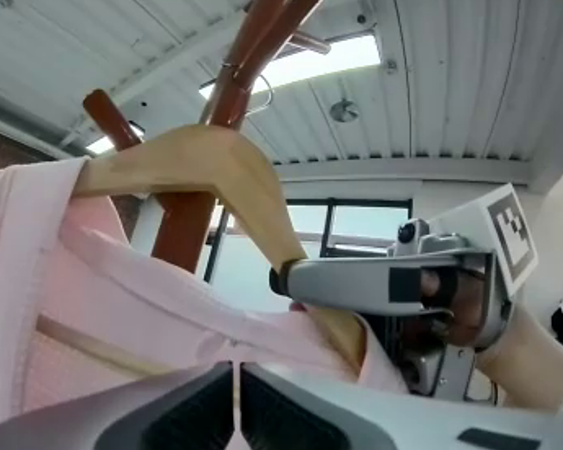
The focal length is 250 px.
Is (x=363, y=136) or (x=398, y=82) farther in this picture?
(x=363, y=136)

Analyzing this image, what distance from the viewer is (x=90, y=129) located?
252.4cm

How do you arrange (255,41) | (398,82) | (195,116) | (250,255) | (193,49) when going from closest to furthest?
(255,41)
(193,49)
(398,82)
(195,116)
(250,255)

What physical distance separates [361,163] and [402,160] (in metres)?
0.468

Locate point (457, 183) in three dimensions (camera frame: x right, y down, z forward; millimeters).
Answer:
(1963, -484, 2538)

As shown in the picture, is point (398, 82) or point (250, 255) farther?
point (250, 255)

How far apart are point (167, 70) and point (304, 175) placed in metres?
2.063

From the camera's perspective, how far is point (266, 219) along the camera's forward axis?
13.9 centimetres

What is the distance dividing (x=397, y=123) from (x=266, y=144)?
1501mm

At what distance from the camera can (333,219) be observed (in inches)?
129.82

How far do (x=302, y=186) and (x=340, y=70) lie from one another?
2.103 m

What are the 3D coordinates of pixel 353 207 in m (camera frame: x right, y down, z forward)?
(0.935, -0.228, 3.229)

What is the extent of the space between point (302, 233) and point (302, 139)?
48.89 inches

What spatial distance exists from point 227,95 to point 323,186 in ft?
10.469

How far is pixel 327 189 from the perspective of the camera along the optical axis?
325.5 cm

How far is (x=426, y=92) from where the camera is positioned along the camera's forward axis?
1804mm

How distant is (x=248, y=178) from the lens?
140mm

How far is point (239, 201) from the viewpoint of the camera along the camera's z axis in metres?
0.135

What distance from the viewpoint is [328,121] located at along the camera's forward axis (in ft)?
7.951

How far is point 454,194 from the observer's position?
252.4 centimetres

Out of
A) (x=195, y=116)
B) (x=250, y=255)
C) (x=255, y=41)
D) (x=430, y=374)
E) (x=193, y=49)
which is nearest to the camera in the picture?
(x=430, y=374)

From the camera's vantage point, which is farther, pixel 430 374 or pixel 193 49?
pixel 193 49

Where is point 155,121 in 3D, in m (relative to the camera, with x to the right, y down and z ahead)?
(-1.419, -1.247, 2.552)
